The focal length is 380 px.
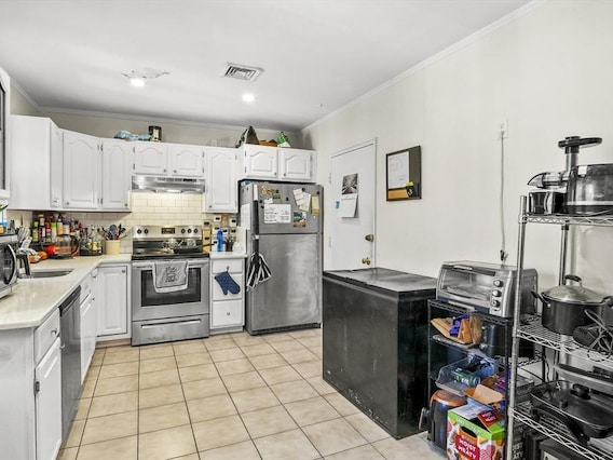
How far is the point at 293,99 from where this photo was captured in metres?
3.92

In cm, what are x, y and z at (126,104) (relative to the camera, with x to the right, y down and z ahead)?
(-191, -133, 406)

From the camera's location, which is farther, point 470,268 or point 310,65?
point 310,65

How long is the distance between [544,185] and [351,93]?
2.33 metres

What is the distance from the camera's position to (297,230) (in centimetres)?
450

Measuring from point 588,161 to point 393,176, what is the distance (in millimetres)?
1506

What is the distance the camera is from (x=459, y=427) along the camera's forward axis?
203 centimetres

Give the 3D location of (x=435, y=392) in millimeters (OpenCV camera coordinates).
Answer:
(777, 980, 2329)

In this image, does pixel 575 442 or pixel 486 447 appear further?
pixel 486 447

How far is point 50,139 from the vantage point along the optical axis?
3384mm

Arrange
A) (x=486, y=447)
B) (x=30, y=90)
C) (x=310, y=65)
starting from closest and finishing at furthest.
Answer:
(x=486, y=447) < (x=310, y=65) < (x=30, y=90)

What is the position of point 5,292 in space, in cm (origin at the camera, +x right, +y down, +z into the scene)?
(-161, 33, 204)

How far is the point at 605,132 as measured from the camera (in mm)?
1842

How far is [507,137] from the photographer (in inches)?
90.9

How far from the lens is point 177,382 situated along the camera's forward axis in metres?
3.11

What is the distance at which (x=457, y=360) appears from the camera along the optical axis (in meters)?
2.46

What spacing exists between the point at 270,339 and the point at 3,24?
3.46 meters

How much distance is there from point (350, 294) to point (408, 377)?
69 cm

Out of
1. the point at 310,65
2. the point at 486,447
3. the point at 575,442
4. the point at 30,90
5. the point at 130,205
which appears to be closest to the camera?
the point at 575,442

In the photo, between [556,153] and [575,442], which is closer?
[575,442]

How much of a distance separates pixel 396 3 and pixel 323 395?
2.66 meters

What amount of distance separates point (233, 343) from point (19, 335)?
8.64 feet

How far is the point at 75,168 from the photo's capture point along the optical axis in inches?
154
